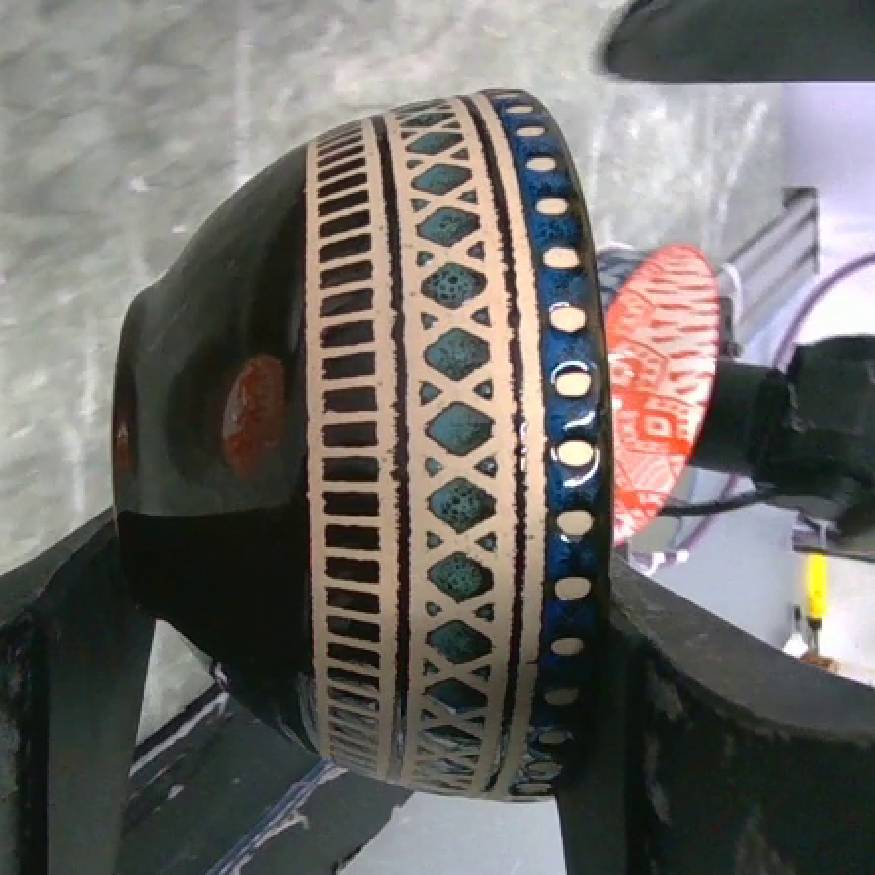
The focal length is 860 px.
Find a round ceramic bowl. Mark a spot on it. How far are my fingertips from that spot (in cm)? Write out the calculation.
Where the fingertips would meet: pixel (349, 516), depth: about 14.9 cm
Round ceramic bowl: pixel (366, 441), depth: about 9.2 cm
Ahead = object depth - fingertip depth = 9.2 - 14.9 = -5.7 cm
Right of the fingertips: about 0.4 cm
Down from the fingertips: about -1.5 cm
Straight-line distance = sqrt(ahead^2 + right^2 + down^2) = sqrt((-5.7)^2 + 0.4^2 + (-1.5)^2) = 5.9 cm
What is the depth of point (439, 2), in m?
0.324
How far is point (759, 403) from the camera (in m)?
0.437
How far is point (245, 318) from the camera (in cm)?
10.3
